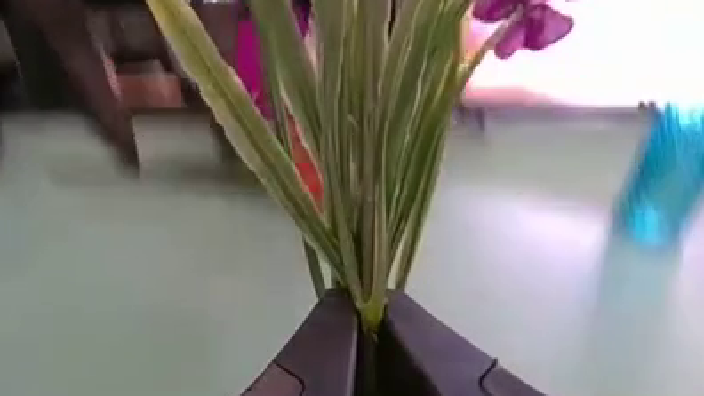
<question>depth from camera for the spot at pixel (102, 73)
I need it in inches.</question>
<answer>Roughly 9.0 inches.</answer>
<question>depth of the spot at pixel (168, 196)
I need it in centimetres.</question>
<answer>That's 48.7 centimetres.</answer>
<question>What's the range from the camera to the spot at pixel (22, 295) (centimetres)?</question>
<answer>Around 37.9 centimetres.</answer>
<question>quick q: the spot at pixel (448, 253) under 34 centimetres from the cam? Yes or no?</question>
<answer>no</answer>
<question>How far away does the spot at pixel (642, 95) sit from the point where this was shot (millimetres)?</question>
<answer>708 millimetres from the camera.</answer>
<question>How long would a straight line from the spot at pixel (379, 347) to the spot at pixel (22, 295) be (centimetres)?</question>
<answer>Roughly 36.8 centimetres.</answer>
